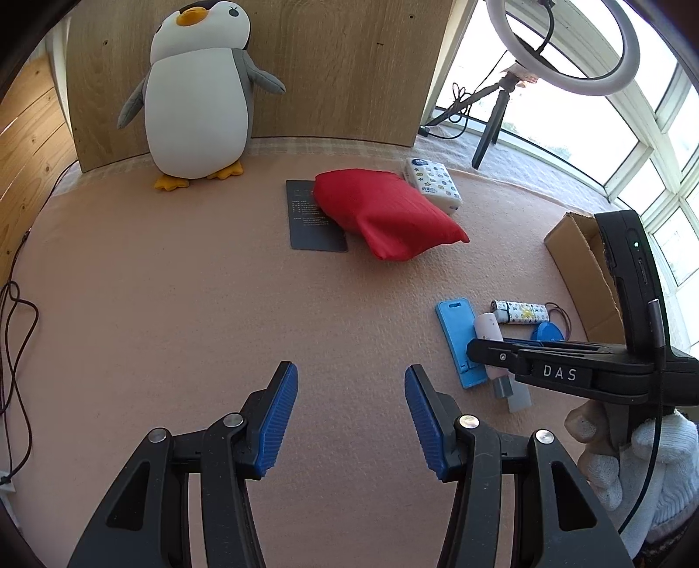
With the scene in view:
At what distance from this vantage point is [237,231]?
0.222 metres

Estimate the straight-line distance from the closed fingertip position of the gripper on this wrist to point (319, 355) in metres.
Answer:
0.059

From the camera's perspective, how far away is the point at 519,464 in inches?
2.33

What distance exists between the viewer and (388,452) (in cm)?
16.0

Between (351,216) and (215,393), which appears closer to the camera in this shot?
(215,393)

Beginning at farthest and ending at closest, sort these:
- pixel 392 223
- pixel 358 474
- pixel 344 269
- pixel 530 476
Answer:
1. pixel 344 269
2. pixel 392 223
3. pixel 358 474
4. pixel 530 476

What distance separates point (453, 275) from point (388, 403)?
13.5 centimetres

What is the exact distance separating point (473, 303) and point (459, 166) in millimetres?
243

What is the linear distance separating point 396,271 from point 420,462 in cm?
15.6

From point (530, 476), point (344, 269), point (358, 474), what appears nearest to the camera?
point (530, 476)

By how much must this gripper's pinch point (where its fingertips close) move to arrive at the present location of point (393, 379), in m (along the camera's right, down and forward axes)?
(0.031, 0.025, 0.055)

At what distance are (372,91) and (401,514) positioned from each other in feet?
1.424

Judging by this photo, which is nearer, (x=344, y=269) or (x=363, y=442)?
(x=363, y=442)

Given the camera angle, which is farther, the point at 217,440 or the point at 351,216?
the point at 351,216

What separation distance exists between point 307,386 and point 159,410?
0.112m

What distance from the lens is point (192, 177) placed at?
0.225 metres

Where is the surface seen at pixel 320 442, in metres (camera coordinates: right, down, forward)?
(-0.020, 0.096, 0.156)

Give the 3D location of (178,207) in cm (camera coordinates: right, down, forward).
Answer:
(-17.6, -9.0, 22.3)

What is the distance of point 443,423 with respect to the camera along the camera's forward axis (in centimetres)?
7.7

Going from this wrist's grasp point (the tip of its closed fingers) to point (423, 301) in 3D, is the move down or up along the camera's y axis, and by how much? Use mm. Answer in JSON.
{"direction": "up", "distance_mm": 30}

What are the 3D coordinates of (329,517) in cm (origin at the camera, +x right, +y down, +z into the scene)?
(-1.4, 14.5, 13.1)

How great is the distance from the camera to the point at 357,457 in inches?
6.12

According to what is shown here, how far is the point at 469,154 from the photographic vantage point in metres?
0.386

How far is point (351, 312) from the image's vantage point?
0.205m

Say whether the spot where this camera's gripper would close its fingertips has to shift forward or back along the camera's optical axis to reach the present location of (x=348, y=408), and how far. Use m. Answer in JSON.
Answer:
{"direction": "forward", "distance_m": 0.040}

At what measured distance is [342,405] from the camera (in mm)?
171

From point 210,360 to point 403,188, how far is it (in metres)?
0.212
